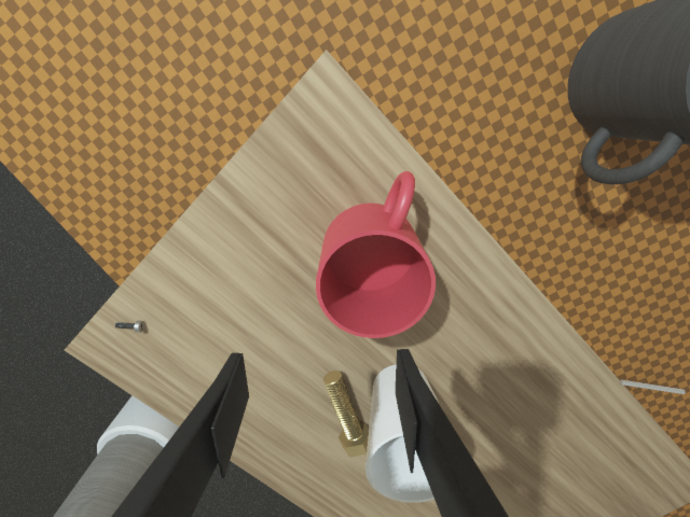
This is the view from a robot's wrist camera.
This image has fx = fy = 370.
**Question:** how far between the mug at (375, 267) and the bolt at (346, 416)
A: 119 cm
B: 61 cm
C: 31 cm
D: 16 cm
**Answer:** D: 16 cm

**Question:** How far does the cup at (392, 453) lie from the point of view of this shot?
A: 83 cm
B: 23 cm
C: 35 cm
D: 54 cm
**Answer:** C: 35 cm

**Question:** Under 50 cm from the camera, the spot at pixel (568, 329)?
A: No
B: Yes
**Answer:** B: Yes

**Question:** quick q: the mug at (375, 267) under 60 cm from the cam?
A: Yes
B: No
**Answer:** A: Yes

